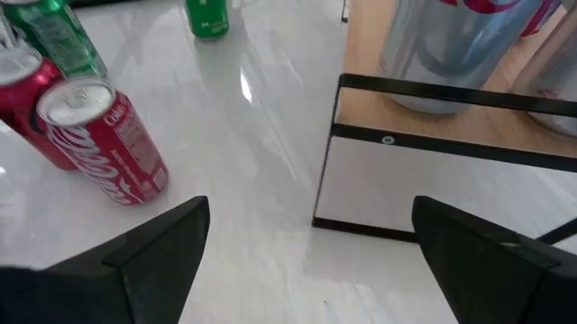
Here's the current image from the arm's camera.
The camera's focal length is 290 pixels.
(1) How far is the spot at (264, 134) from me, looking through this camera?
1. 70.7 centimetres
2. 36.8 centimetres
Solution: 2. 36.8 centimetres
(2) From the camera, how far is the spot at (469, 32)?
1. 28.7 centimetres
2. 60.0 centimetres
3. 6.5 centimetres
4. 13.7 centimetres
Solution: 4. 13.7 centimetres
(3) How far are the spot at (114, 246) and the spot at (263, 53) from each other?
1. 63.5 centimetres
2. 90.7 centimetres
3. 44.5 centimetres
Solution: 3. 44.5 centimetres
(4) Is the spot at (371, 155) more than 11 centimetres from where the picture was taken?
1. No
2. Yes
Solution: 2. Yes
